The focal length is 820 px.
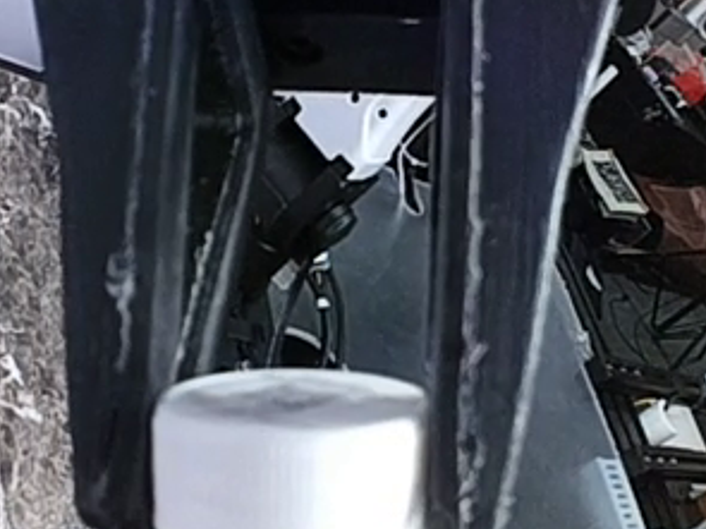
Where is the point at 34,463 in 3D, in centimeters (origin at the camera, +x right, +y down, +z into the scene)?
(-16.8, 10.8, 40.9)

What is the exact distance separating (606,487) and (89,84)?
771mm

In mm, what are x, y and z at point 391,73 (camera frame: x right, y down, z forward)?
(6, -30, 128)

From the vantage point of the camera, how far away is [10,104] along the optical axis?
0.55 metres

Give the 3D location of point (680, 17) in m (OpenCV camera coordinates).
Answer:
(0.363, -0.263, 0.825)

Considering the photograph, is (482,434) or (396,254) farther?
(396,254)

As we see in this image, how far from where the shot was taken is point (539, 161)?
2.67 inches

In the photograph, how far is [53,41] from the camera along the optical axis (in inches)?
2.80

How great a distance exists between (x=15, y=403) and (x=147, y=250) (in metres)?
0.40

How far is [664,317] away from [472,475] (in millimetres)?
3350

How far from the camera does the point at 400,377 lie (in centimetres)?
65.8

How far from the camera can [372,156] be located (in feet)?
1.61

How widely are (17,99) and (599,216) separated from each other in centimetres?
277.1

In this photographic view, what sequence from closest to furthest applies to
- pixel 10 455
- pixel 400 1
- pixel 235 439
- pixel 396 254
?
pixel 235 439
pixel 400 1
pixel 10 455
pixel 396 254

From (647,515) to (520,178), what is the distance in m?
0.80

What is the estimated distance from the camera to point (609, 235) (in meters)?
3.09

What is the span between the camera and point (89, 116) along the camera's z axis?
0.231 ft

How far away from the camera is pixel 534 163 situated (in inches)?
2.67

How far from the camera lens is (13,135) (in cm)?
53.4

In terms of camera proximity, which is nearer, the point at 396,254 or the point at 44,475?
the point at 44,475

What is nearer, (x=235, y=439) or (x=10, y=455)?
(x=235, y=439)

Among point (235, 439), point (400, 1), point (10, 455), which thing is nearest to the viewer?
point (235, 439)

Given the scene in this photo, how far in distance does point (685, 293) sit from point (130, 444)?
11.980ft
